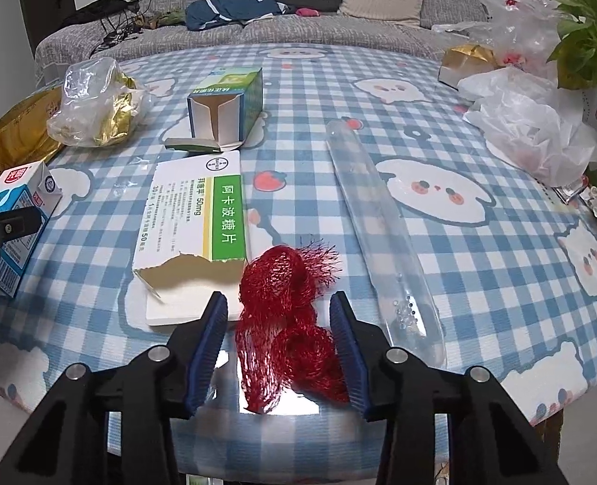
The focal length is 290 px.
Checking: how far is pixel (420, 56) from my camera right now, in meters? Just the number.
0.802
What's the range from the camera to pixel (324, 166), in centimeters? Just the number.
21.9
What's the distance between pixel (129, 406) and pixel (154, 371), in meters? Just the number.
0.014
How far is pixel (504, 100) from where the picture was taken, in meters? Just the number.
0.261
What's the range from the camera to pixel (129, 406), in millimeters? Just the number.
52
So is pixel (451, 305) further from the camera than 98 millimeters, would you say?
yes
